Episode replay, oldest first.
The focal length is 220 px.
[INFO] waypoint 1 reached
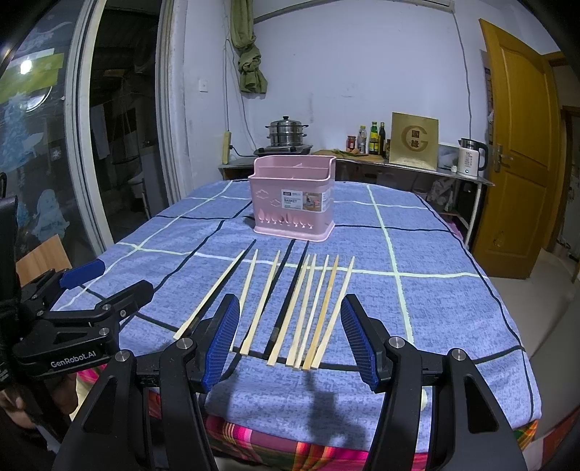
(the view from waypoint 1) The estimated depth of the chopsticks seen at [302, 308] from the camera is 24.6 centimetres.
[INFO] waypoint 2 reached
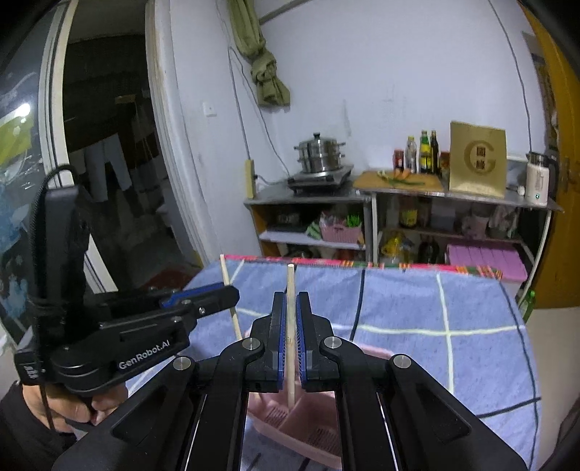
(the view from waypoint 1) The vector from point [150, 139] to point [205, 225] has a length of 269.4 centimetres.
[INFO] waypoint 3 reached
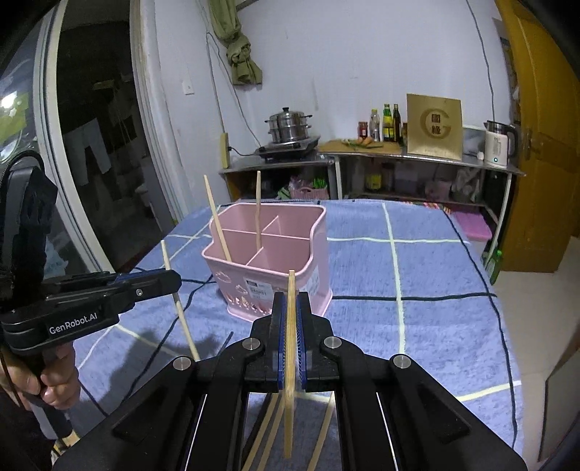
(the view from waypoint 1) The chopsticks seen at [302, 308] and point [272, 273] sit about 8.3 centimetres from each other.
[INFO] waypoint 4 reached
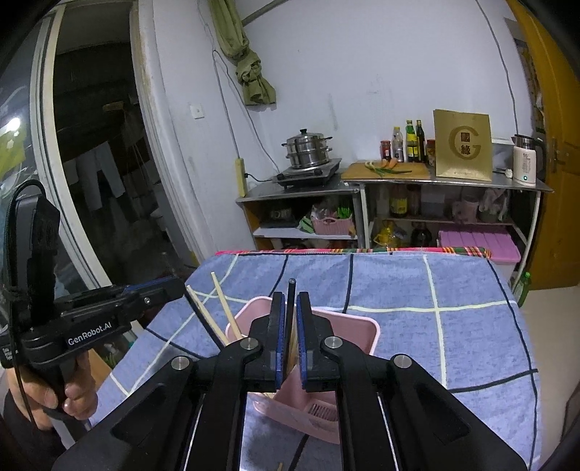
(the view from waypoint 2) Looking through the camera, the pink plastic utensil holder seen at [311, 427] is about 20.2 centimetres away.
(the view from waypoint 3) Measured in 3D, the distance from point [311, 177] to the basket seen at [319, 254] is 106.6 centimetres.
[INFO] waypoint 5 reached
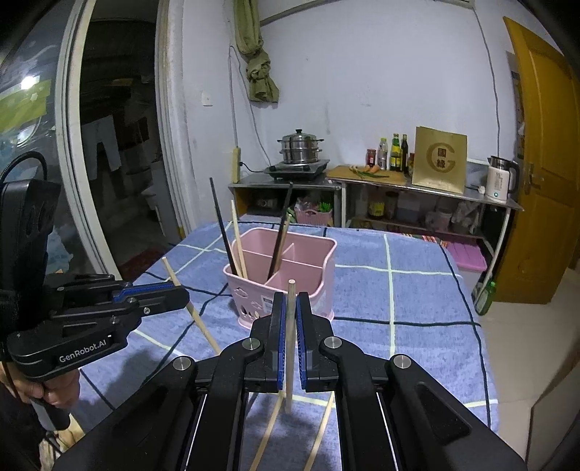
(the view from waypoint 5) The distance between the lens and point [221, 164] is 131.3 centimetres.
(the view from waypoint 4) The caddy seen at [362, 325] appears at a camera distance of 19.2 centimetres.
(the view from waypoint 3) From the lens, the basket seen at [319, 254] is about 25.1 centimetres away.
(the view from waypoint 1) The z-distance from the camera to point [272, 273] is 31.1 centimetres.
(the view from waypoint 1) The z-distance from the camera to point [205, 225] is 45.3 centimetres.
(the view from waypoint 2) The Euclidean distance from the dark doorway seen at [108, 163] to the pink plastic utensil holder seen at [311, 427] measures 281.6 centimetres.
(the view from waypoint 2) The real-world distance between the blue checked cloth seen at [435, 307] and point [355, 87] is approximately 135.2 centimetres.
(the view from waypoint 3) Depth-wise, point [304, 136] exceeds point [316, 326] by 116.9 centimetres.
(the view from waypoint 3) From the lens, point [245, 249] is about 29.4 centimetres away.
